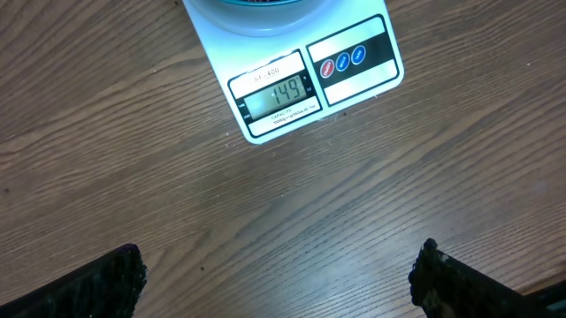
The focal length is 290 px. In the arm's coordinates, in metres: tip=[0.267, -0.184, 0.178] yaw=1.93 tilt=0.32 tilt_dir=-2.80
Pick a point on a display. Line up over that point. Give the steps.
Display: at (286, 92)
Where the gripper would land: (282, 168)
Offset right in the picture ~ 0.003 m
Offset up in the picture ~ 0.070 m
Picture right, in the arm's axes = (cos(yaw), sin(yaw)) = (cos(1.93), sin(1.93)) = (-0.352, 0.936)
Picture up, in the arm's axes = (-sin(yaw), cos(yaw)) = (-0.936, -0.352)
Move = offset right * picture right + offset up * picture up = 0.003 * (-0.352, 0.936) + 0.070 * (-0.936, -0.352) = (-0.067, -0.022) m
Goal = tip + move = (0.267, -0.184) + (-0.067, -0.022) = (0.200, -0.206) m
Distance to move = sqrt((-0.067)**2 + (-0.022)**2) = 0.071 m
Lined up to begin with (within 0.02 m)? 0.071 >= 0.02, so no
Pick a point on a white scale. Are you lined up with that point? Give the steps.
White scale: at (303, 54)
Where the gripper would land: (282, 168)
Offset right in the picture ~ 0.017 m
Offset up in the picture ~ 0.103 m
Picture right, in the arm's axes = (cos(yaw), sin(yaw)) = (cos(1.93), sin(1.93)) = (-0.352, 0.936)
Picture up, in the arm's axes = (-sin(yaw), cos(yaw)) = (-0.936, -0.352)
Move = offset right * picture right + offset up * picture up = 0.017 * (-0.352, 0.936) + 0.103 * (-0.936, -0.352) = (-0.102, -0.020) m
Goal = tip + move = (0.267, -0.184) + (-0.102, -0.020) = (0.165, -0.204) m
Distance to move = sqrt((-0.102)**2 + (-0.020)**2) = 0.104 m
Lined up (within 0.02 m)? 0.104 >= 0.02, so no
